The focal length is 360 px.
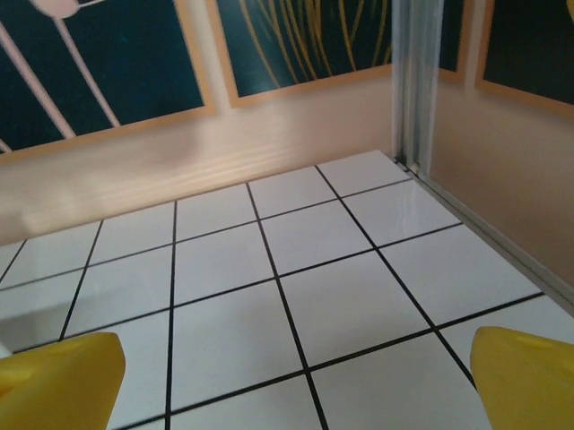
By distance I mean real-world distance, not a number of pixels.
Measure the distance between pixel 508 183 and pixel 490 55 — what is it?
133 millimetres

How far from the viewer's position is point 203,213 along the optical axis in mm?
445

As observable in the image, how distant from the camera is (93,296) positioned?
35.0 cm

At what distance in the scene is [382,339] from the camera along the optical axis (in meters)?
0.263

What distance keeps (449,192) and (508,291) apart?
227 millimetres

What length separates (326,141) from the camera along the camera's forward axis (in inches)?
19.71

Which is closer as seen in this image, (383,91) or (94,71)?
(94,71)

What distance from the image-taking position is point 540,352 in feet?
0.240

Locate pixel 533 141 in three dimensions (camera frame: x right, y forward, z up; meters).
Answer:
(0.234, 0.333, 0.074)

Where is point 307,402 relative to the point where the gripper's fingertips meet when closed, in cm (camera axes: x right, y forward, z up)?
(1.2, 14.1, -8.8)

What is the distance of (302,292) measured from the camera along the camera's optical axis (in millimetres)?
313

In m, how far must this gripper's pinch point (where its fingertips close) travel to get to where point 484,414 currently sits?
0.185

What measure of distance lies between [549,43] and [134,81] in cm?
41.4

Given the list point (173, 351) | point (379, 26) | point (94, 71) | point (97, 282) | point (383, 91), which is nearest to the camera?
point (173, 351)

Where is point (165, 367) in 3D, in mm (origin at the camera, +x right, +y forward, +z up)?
(-94, 272, -115)

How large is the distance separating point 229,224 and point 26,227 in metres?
0.280

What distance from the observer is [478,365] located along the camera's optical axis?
0.089 m

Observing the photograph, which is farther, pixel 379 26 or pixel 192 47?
pixel 379 26

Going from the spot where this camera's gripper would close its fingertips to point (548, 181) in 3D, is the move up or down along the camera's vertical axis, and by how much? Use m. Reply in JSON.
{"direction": "up", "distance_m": 0.069}

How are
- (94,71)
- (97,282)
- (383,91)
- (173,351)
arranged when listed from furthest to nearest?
(383,91) > (94,71) > (97,282) > (173,351)

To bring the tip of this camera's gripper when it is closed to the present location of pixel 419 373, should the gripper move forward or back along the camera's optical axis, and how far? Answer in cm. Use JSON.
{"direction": "forward", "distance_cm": 14.4}

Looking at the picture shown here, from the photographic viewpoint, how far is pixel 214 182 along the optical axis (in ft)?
1.619

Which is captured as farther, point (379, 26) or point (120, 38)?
point (379, 26)

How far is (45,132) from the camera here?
411 mm

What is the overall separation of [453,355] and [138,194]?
1.352 feet

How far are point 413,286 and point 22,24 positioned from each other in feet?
1.497

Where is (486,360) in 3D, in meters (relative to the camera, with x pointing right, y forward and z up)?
(0.049, 0.086, -0.035)
